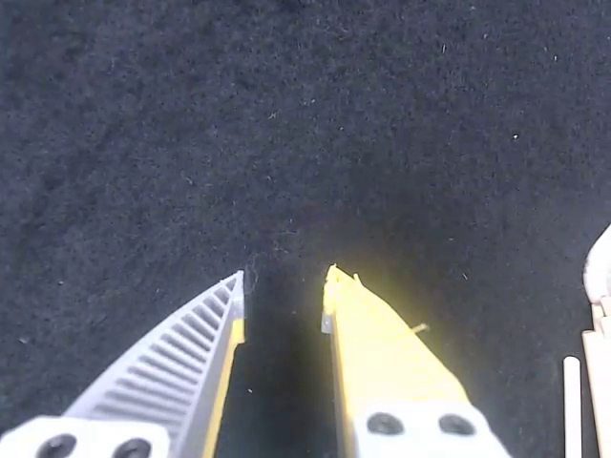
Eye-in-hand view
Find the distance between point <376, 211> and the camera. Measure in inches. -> About 6 in.
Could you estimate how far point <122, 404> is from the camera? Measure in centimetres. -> It's roughly 8 cm from the lens.
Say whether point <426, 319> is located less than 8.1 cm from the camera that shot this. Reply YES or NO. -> NO
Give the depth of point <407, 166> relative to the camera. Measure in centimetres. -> 16 cm or so.
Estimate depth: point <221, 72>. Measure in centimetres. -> Roughly 14 cm.
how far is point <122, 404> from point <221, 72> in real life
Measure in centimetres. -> Roughly 10 cm.
